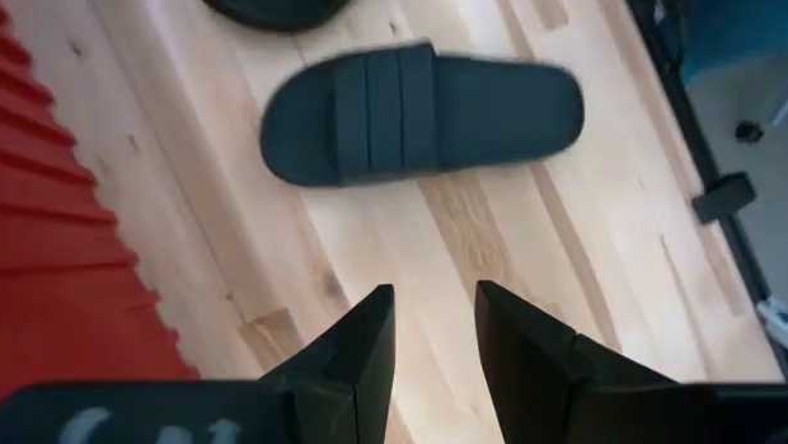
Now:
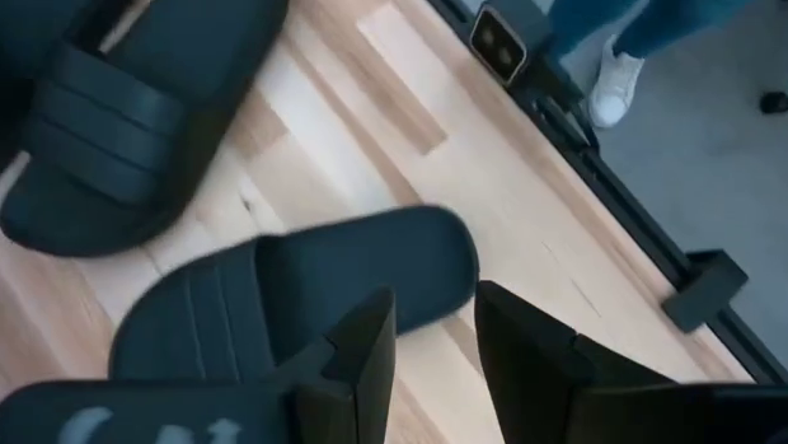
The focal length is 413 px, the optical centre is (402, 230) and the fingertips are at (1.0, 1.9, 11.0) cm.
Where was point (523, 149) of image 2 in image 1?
[625, 52]
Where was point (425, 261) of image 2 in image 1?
[543, 111]
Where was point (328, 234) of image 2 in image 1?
[475, 68]
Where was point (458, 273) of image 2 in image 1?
[565, 130]
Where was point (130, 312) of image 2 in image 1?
[278, 90]
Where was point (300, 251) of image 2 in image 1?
[453, 74]
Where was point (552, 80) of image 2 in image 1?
out of view
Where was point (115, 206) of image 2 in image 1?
out of view
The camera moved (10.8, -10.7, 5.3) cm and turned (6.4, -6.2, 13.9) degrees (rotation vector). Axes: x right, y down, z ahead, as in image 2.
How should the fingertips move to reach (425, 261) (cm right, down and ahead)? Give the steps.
Match in image 1: (543, 111)
Lens distortion: small
Without the rotation = (543, 111) rotated by (-6.4, 6.2, -13.9) degrees = (561, 120)
Disparity in y = 120 - 261 = -141 px
Pixels from centre = 120 - 230 = -110 px
Depth = (focal length * move down - pixels from centre * move ahead) / disparity = (413 * (-10.7) - (-110) * 5.3) / (-141) = (-4419.1 - (-583)) / (-141) = -3836.1 / (-141) = 27.2 cm
Right of the camera = (x - centre x) * depth / focal length = (425 - 402) * 27.2 / 413 = 1.5 cm
Down from the camera = (y - centre y) * depth / focal length = (261 - 230) * 27.2 / 413 = 2.0 cm
From the fingertips = (right, down, depth) - fingertips = (1.5, 2.0, 27.2) - (1.0, 1.9, 11.0) = (0.5, 0.1, 16.2) cm
Would closing now pinch that exact spot? no
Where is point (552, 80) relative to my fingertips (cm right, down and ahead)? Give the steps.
Match in image 1: out of view, so can't triangulate
Depth by eye: about 27.2 cm
Right of the camera = (x - centre x) * depth / focal length = (552 - 402) * 27.2 / 413 = 9.9 cm
Down from the camera = (y - centre y) * depth / focal length = (80 - 230) * 27.2 / 413 = -9.9 cm
From the fingertips = (right, down, depth) - fingertips = (9.9, -9.9, 27.2) - (1.0, 1.9, 11.0) = (8.9, -11.8, 16.2) cm
Would closing now pinch that exact spot? no
